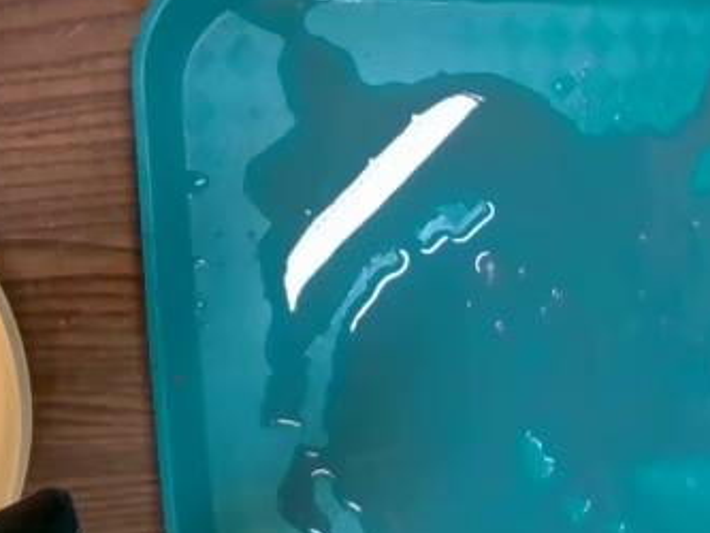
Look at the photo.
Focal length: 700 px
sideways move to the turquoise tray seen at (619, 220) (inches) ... 3.1 to the right
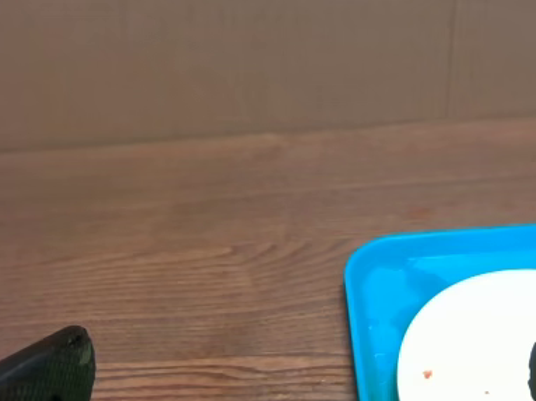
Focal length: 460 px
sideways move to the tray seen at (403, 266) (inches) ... 2.8 to the right
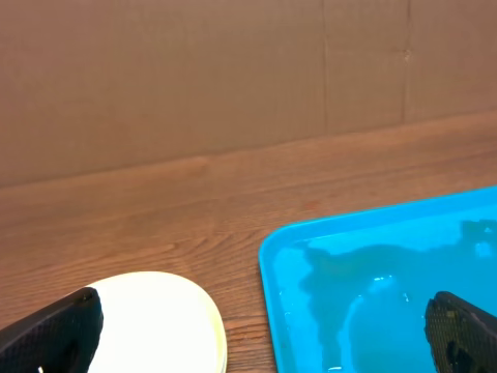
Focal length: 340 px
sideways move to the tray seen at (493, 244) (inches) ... 8.8 to the right
